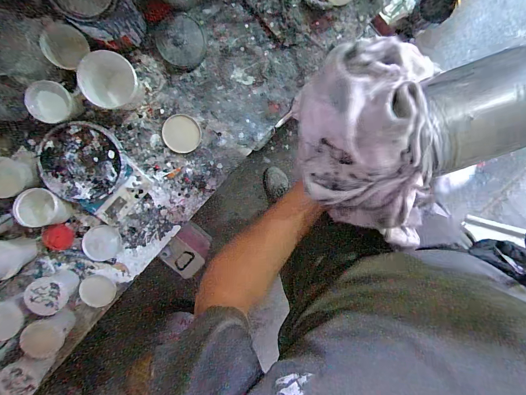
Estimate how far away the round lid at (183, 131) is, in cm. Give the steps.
Edges: (161, 133), (201, 133)
Actual size: about 8.7 cm
Size in the image = 201 - 161 = 40 px
Focal length: about 270 px
Depth = focal length * actual size / size in the image = 270 * 8.7 / 40 = 58.7 cm
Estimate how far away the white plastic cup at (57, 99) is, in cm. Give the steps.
Edges: (24, 102), (82, 102)
Actual size: about 10.9 cm
Size in the image = 82 - 24 = 58 px
Depth = focal length * actual size / size in the image = 270 * 10.9 / 58 = 50.7 cm
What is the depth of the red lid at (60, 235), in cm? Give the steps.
Edges: (41, 237), (75, 237)
Actual size: about 7.1 cm
Size in the image = 75 - 41 = 34 px
Depth = focal length * actual size / size in the image = 270 * 7.1 / 34 = 56.4 cm
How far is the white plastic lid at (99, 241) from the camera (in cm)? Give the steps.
Edges: (81, 244), (122, 244)
Actual size: about 8.9 cm
Size in the image = 122 - 81 = 41 px
Depth = focal length * actual size / size in the image = 270 * 8.9 / 41 = 58.6 cm
